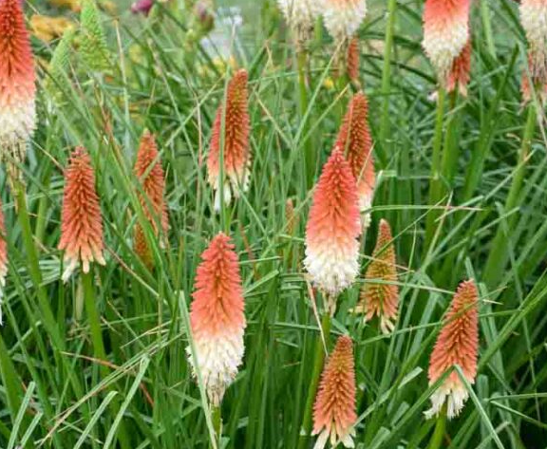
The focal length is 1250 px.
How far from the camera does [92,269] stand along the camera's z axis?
382 cm

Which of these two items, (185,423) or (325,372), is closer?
(325,372)

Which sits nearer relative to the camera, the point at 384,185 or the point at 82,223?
the point at 82,223

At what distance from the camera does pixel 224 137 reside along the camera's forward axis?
3.29 meters

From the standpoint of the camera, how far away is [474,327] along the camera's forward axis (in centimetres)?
289

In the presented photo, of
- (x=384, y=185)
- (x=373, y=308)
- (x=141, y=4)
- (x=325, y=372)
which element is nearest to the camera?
(x=325, y=372)

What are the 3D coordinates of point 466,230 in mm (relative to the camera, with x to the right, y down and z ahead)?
(721, 21, 4664)

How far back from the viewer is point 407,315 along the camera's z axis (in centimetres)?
347

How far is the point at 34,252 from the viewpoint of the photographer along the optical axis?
314cm

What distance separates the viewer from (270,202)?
12.2 ft

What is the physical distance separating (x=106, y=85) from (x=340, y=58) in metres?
1.23

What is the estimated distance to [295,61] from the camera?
434 centimetres

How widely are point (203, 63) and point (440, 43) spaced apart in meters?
1.79

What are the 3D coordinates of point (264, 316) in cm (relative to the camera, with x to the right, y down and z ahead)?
(-2, 24, 320)

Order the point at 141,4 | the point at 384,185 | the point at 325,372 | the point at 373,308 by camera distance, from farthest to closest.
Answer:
1. the point at 141,4
2. the point at 384,185
3. the point at 373,308
4. the point at 325,372

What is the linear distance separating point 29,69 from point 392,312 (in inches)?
45.2

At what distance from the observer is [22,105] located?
306cm

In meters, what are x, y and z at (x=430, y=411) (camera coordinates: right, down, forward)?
(0.39, 0.46, 3.09)

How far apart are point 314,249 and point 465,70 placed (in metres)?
1.90

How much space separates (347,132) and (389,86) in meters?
1.35

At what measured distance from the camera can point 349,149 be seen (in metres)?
3.49

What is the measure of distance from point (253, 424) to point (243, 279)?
58 cm
